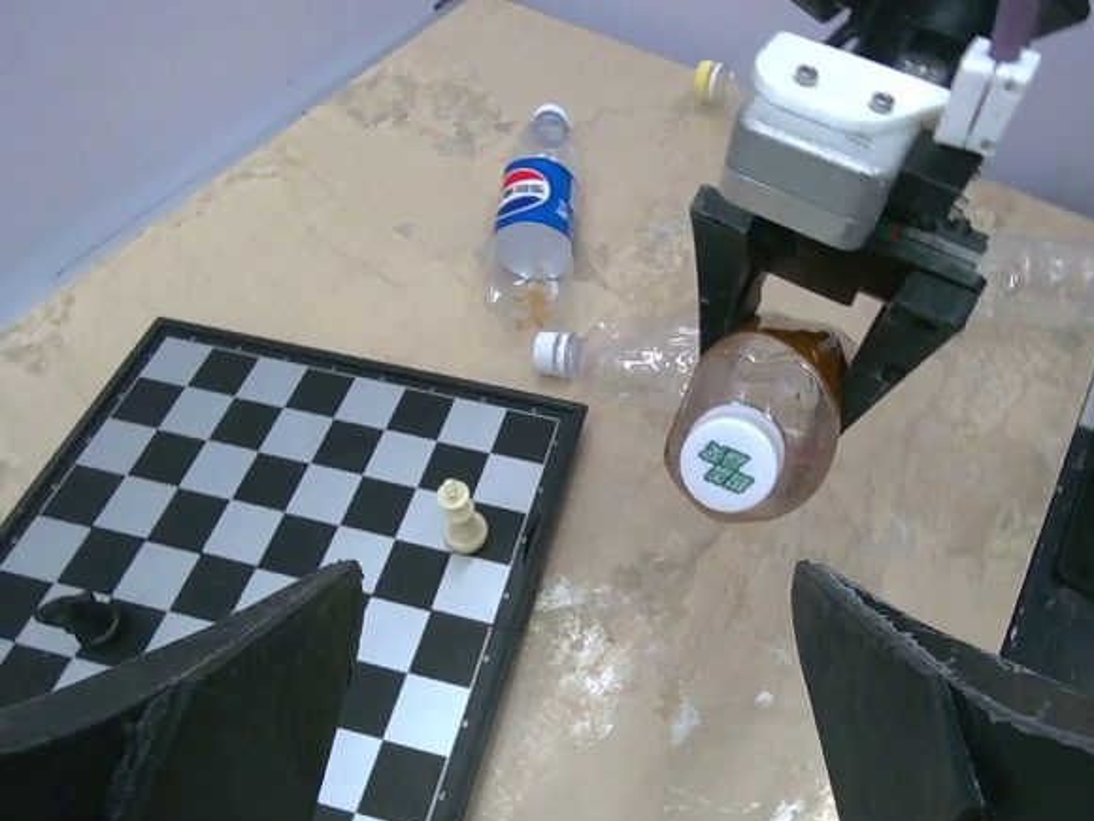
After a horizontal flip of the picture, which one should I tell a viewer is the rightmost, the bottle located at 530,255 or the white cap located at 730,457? The bottle.
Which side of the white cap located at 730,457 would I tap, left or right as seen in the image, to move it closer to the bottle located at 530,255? Right.
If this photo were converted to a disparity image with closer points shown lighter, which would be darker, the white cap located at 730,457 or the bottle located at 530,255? The bottle.
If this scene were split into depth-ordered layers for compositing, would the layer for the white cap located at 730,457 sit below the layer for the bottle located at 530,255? No.
